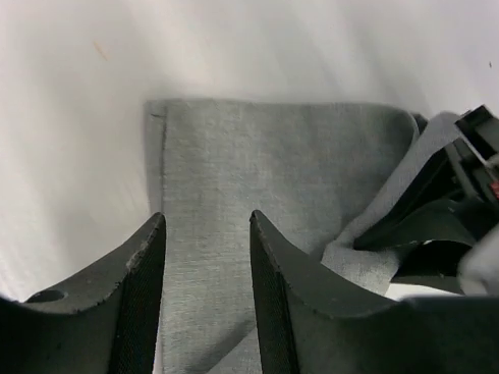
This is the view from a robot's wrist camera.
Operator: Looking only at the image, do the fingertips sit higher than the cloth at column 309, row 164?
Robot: no
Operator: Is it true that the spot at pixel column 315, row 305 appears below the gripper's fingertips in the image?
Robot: yes
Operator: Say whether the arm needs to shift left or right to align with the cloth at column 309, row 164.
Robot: right
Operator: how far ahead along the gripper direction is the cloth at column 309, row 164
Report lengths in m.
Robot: 0.086
